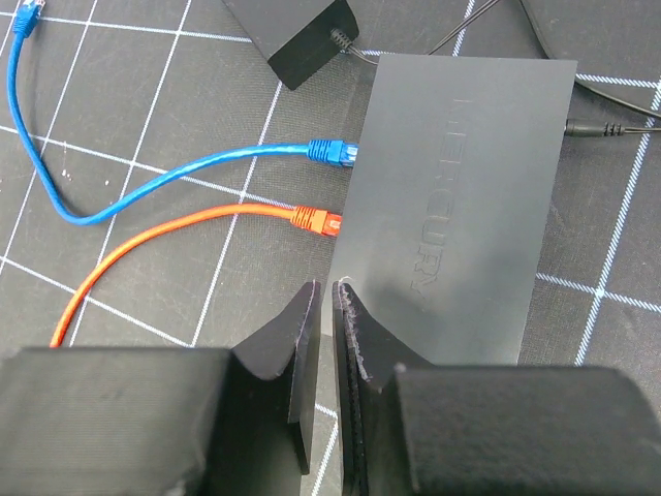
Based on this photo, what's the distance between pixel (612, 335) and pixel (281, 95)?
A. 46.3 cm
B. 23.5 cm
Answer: B. 23.5 cm
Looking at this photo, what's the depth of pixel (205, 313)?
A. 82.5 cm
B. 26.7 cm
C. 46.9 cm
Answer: B. 26.7 cm
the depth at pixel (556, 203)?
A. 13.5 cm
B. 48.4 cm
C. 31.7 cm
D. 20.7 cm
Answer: D. 20.7 cm
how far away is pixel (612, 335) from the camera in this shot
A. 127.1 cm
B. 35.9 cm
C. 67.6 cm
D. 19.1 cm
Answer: D. 19.1 cm
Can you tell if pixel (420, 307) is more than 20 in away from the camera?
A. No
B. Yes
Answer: A. No
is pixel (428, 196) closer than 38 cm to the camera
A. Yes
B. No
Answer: A. Yes
